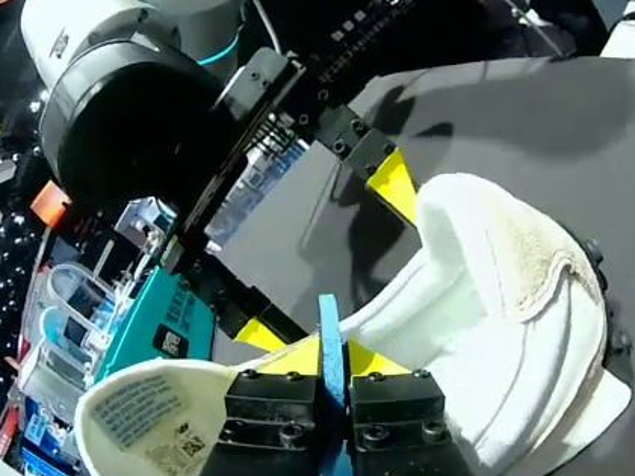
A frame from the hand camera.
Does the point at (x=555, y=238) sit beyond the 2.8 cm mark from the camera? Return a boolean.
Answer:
true
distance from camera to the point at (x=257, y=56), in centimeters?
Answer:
roughly 13.1 cm
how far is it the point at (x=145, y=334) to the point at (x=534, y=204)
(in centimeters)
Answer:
roughly 47.9 cm
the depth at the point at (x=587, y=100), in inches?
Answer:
roughly 6.9 in
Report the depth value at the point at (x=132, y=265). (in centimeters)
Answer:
roughly 513.7 cm
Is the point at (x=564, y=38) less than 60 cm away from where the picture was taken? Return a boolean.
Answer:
false
